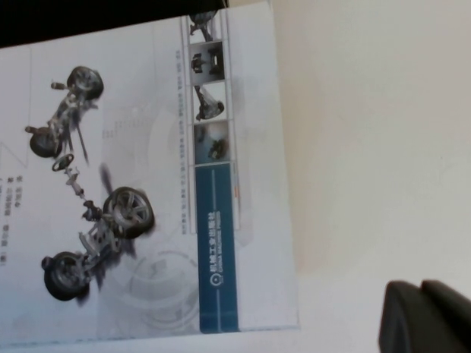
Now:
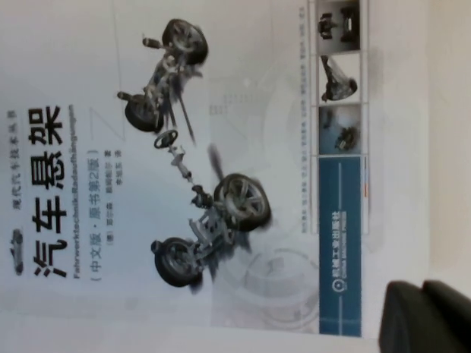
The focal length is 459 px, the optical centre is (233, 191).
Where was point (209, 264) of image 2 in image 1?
[96, 274]
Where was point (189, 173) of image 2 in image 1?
[82, 190]
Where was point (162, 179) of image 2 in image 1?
[55, 199]
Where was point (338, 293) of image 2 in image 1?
[216, 287]
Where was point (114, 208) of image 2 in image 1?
[10, 229]
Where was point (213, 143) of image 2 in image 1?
[104, 162]
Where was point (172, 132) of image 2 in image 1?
[69, 156]
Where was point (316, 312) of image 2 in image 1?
[196, 308]
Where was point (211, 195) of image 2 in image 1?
[101, 208]
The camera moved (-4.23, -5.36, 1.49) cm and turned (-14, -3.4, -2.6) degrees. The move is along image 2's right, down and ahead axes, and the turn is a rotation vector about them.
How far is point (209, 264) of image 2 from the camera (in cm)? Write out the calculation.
Same point in image 1: (96, 274)
Lens distortion: small
With the camera's turn undone = (96, 274) rotated by (14, 3.4, 2.6) degrees = (126, 155)
Disparity in y = 155 - 264 = -109 px
Pixels from centre = 155 - 191 = -36 px
Depth = (focal length * move down - pixels from centre * move ahead) / disparity = (459 * (-5.36) - (-36) * 1.49) / (-109) = (-2460.24 - (-53.64)) / (-109) = -2406.6 / (-109) = 22.1 cm
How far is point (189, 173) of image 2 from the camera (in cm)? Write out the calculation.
Same point in image 1: (82, 190)
Lens distortion: small
With the camera's turn undone = (82, 190) rotated by (14, 3.4, 2.6) degrees = (110, 70)
Disparity in y = 70 - 173 = -103 px
Pixels from centre = 70 - 191 = -121 px
Depth = (focal length * move down - pixels from centre * move ahead) / disparity = (459 * (-5.36) - (-121) * 1.49) / (-103) = (-2460.24 - (-180.29)) / (-103) = -2279.95 / (-103) = 22.1 cm
